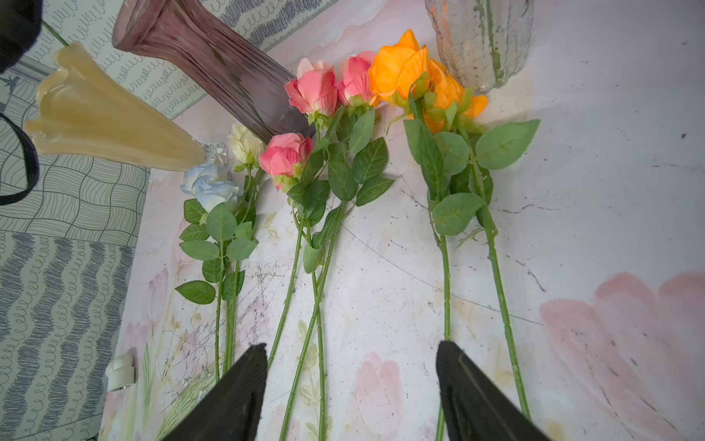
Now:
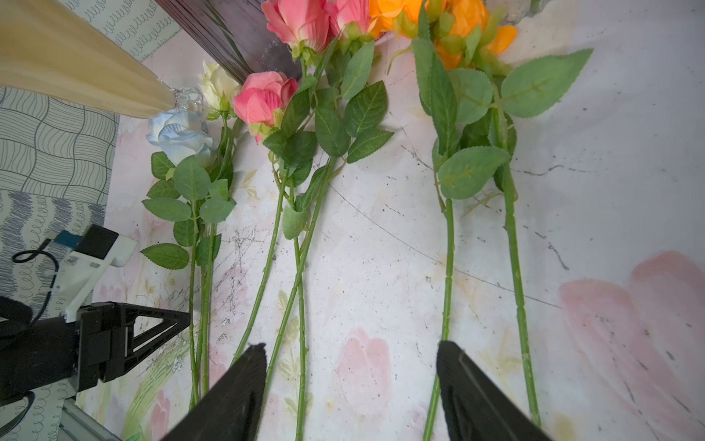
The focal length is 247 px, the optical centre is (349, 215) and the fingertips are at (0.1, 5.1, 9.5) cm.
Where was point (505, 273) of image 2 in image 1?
[494, 296]
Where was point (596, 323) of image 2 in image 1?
[572, 337]
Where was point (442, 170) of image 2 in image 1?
[435, 211]
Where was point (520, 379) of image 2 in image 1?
[514, 390]
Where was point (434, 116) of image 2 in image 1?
[424, 172]
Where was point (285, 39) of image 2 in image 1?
[303, 110]
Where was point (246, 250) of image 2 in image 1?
[268, 284]
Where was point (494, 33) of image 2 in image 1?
[469, 102]
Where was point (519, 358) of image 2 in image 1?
[510, 370]
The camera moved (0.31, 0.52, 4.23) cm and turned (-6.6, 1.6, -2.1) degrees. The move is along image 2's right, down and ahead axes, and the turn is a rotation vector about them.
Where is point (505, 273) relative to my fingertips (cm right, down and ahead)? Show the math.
In image 1: (494, 296)
Lens distortion: small
Corrected for the turn = (494, 296) rotated by (6.6, -1.6, 2.1) degrees = (478, 269)
Parallax in x = 478 - 505 = -27 px
Pixels from centre = 478 - 349 = 129 px
Depth = (focal length * move right - pixels from centre * move ahead) / parallax = (247 * 0.31 - 129 * 4.23) / (-27) = (76.57 - 545.67) / (-27) = -469.1 / (-27) = 17.4 cm
Right of the camera ≈ 11.1 cm
Down from the camera ≈ 3.8 cm
Offset = (right, down, depth) - fingertips = (11.1, 3.8, 17.4) - (0.1, 5.1, 9.5) = (11.0, -1.3, 7.9) cm
If I closed now, would that point be between the fingertips? no
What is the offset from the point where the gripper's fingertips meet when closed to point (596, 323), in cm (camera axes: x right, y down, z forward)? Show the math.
In image 1: (572, 337)
Lens distortion: small
Corrected for the turn = (572, 337) rotated by (6.6, -1.6, 2.1) degrees = (546, 308)
Parallax in x = 546 - 596 = -50 px
Pixels from centre = 546 - 349 = 197 px
Depth = (focal length * move right - pixels from centre * move ahead) / parallax = (247 * 0.31 - 197 * 4.23) / (-50) = (76.57 - 833.31) / (-50) = -756.74 / (-50) = 15.1 cm
Right of the camera ≈ 15.2 cm
Down from the camera ≈ 6.2 cm
Offset = (right, down, depth) - fingertips = (15.2, 6.2, 15.1) - (0.1, 5.1, 9.5) = (15.1, 1.1, 5.6) cm
If I closed now, would that point be between the fingertips? no
